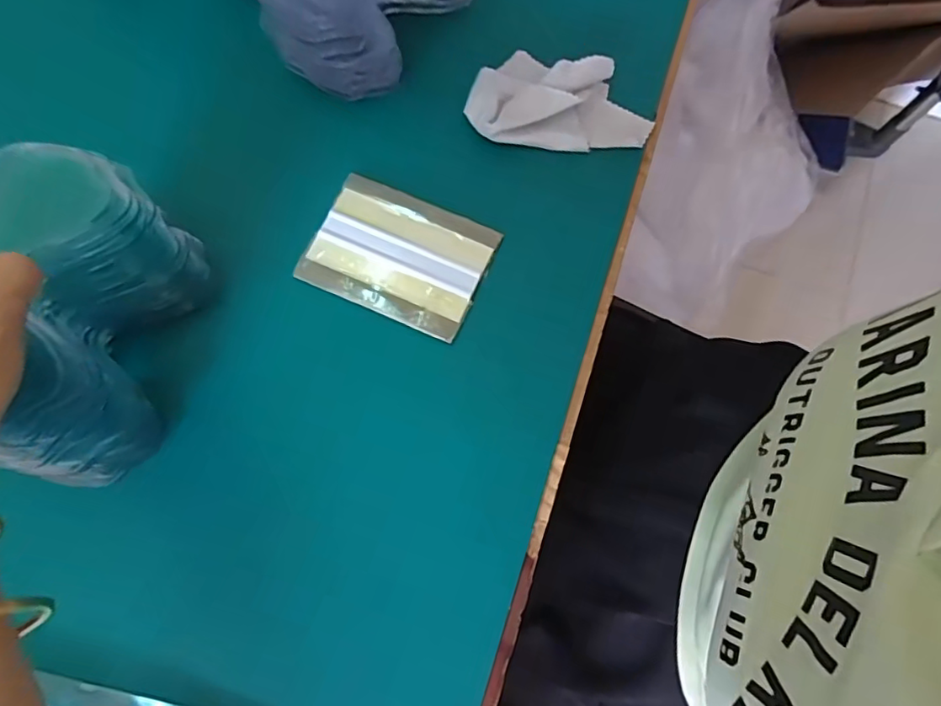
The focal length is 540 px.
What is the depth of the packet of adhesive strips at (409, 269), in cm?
32.2
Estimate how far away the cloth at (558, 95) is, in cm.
34.6
